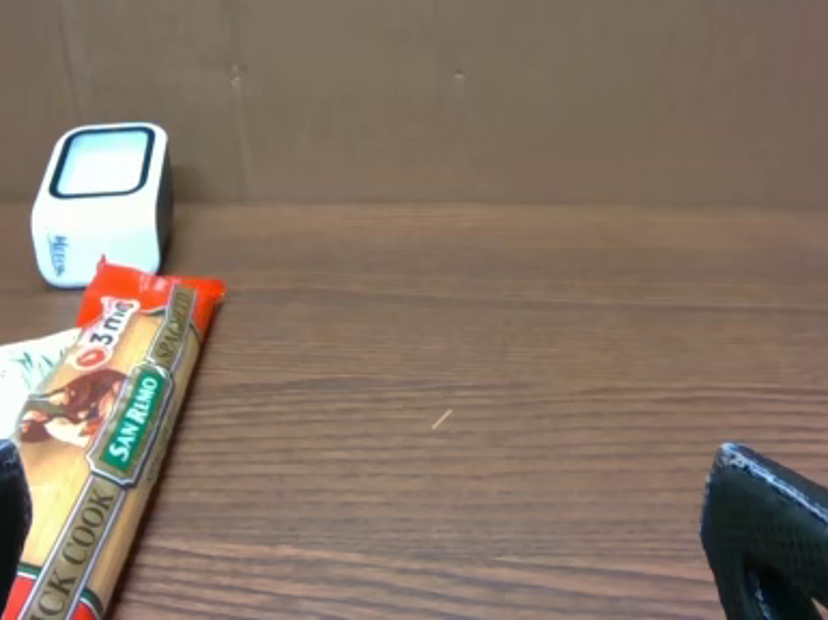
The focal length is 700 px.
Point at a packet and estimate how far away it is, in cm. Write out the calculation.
Position in the image: (97, 423)
Opposite edges: (22, 417), (160, 467)
Span in pixels = sqrt((160 - 22)^2 + (467 - 417)^2) = 147 px
Physical span ≈ 7.0 cm
Depth = focal length * physical span / span in pixels = 700 * 7.0 / 147 = 33.3 cm
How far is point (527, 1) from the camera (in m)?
0.557
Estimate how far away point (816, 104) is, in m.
0.568
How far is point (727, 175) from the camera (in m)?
0.602
